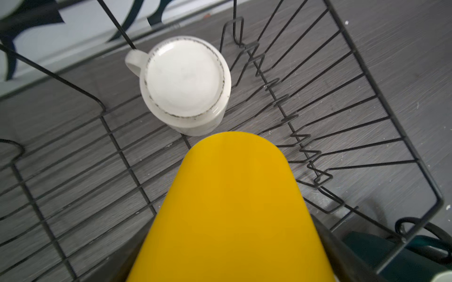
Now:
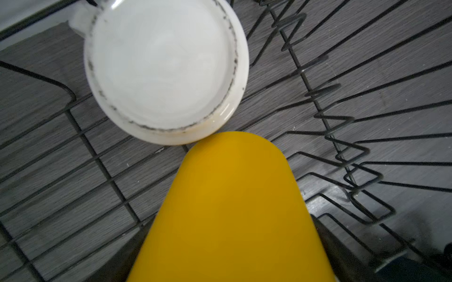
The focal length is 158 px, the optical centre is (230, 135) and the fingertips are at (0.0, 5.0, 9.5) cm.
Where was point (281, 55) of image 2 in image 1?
[257, 79]
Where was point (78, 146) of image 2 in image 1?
[103, 145]
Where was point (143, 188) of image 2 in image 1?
[153, 178]
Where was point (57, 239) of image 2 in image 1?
[78, 223]
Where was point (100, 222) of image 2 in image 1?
[115, 208]
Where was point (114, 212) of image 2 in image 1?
[127, 200]
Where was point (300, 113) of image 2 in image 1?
[273, 121]
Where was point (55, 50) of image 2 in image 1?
[94, 76]
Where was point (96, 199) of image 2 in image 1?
[113, 189]
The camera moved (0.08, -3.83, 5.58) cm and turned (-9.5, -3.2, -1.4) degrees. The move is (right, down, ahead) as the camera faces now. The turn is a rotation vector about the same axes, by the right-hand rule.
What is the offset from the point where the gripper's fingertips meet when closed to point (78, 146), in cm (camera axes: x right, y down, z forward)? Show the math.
Same point in image 1: (103, 145)
Lens distortion: small
Corrected for the turn = (103, 145) rotated by (9.5, 3.2, 1.4) degrees = (116, 116)
Parallax in x = 116 - 78 = 38 px
Pixels from centre = 116 - 230 = -114 px
Depth = (focal length * move right - pixels from centre * move ahead) / parallax = (158 * 0.08 - (-114) * 5.58) / 38 = (12.64 - (-636.12)) / 38 = 648.76 / 38 = 17.1 cm
Right of the camera = (x - centre x) * depth / focal length = (78 - 230) * 17.1 / 158 = -16.5 cm
Down from the camera = (y - centre y) * depth / focal length = (146 - 135) * 17.1 / 158 = 1.2 cm
Offset = (right, down, depth) - fingertips = (-16.5, 1.2, 17.1) - (0.0, 5.0, 9.5) = (-16.5, -3.8, 7.6) cm
Between the fingers? no
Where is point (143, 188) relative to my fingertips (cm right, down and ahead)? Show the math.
Same point in image 1: (153, 178)
Lens distortion: small
Corrected for the turn = (153, 178) rotated by (9.5, 3.2, 1.4) degrees = (165, 148)
Parallax in y = 148 - 188 = -40 px
Pixels from centre = 148 - 135 = 13 px
Depth = (focal length * move down - pixels from centre * move ahead) / parallax = (158 * (-3.83) - 13 * 5.58) / (-40) = (-605.14 - 72.54) / (-40) = -677.68 / (-40) = 16.9 cm
Right of the camera ~ -9.3 cm
Down from the camera ~ 5.3 cm
Offset = (right, down, depth) - fingertips = (-9.3, 5.3, 16.9) - (0.0, 5.0, 9.5) = (-9.3, 0.3, 7.4) cm
Between the fingers? no
